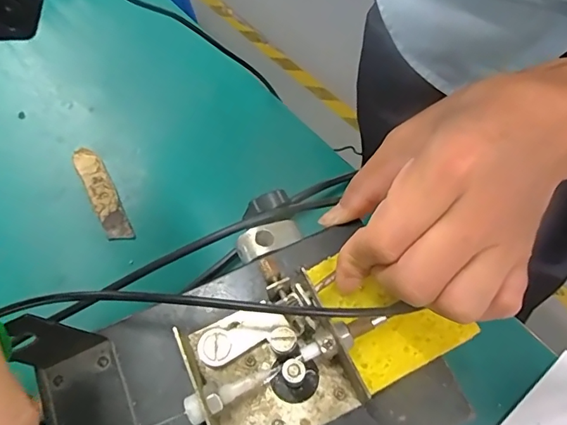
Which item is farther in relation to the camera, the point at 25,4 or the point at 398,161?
the point at 398,161

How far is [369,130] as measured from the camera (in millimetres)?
653

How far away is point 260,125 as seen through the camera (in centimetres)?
38.0

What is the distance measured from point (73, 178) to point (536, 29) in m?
0.415

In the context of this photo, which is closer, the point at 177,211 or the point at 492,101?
the point at 492,101

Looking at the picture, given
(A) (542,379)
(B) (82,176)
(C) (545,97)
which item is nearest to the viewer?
(C) (545,97)

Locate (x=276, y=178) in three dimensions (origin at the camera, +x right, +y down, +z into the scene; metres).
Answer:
(-0.005, -0.027, 0.365)

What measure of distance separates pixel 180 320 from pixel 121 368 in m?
0.034

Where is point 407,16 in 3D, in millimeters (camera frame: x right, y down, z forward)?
(129, -204, 479)

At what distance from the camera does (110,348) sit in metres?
0.221

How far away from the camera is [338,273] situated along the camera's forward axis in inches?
8.50

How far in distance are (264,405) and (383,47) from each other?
1.534ft

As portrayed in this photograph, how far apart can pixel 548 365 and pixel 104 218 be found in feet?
1.001

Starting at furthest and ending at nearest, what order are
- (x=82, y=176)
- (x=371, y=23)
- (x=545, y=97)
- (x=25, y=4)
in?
(x=371, y=23) > (x=82, y=176) > (x=545, y=97) > (x=25, y=4)

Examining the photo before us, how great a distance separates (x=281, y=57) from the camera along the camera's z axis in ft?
4.952

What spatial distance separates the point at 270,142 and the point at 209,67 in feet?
0.277

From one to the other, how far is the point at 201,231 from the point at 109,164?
9.2 centimetres

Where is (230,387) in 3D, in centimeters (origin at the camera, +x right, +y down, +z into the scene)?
(-2.2, 7.4, 19.7)

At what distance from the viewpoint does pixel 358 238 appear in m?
0.198

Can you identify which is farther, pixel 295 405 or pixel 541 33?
pixel 541 33

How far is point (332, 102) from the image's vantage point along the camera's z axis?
4.622 feet

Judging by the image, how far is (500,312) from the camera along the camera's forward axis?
184mm

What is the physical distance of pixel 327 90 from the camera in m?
1.434
